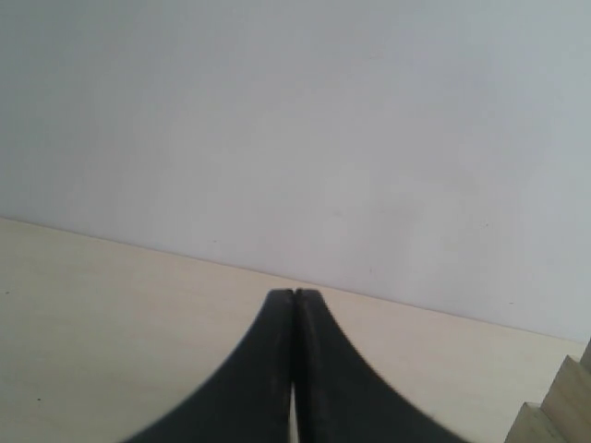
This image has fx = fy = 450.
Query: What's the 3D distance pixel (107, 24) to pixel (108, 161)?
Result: The actual distance between pixel (107, 24) and pixel (108, 161) is close to 188 mm.
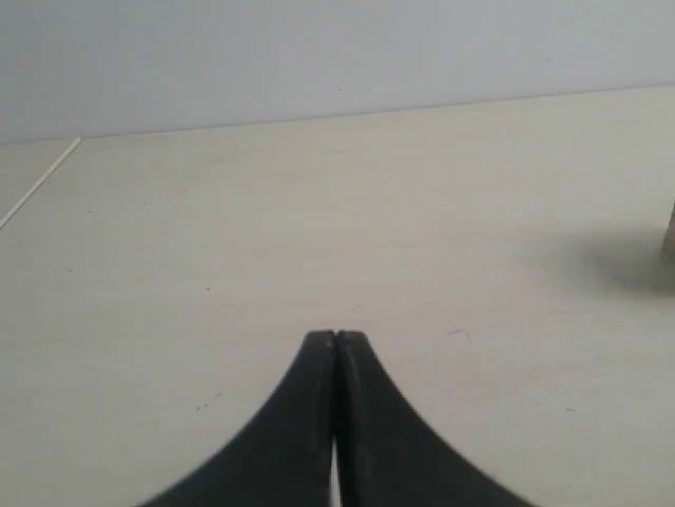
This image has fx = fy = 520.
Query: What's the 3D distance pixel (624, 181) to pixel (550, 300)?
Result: The actual distance between pixel (624, 181) and pixel (550, 300) is close to 186 mm.
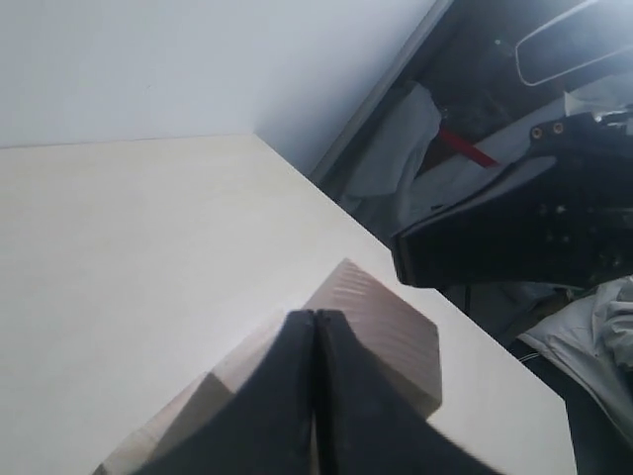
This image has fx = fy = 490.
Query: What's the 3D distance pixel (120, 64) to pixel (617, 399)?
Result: The actual distance between pixel (120, 64) and pixel (617, 399) is close to 1077 mm.
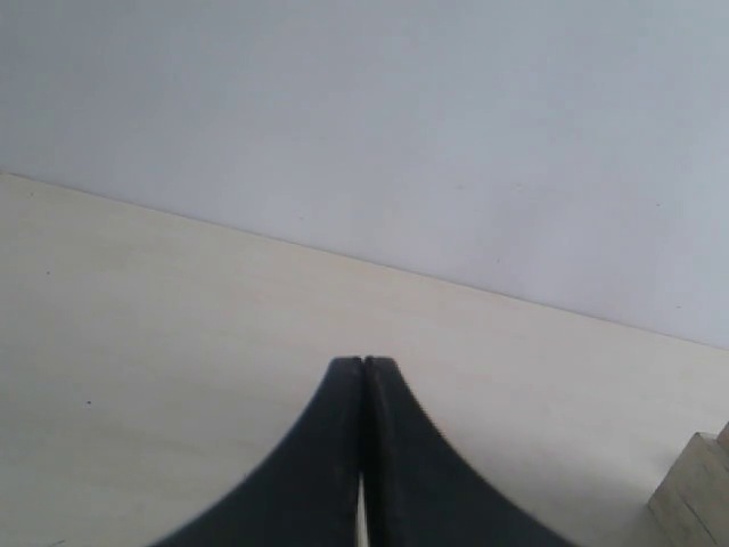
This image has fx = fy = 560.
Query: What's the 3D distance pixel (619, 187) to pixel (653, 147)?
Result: The actual distance between pixel (619, 187) and pixel (653, 147) is close to 55 mm.
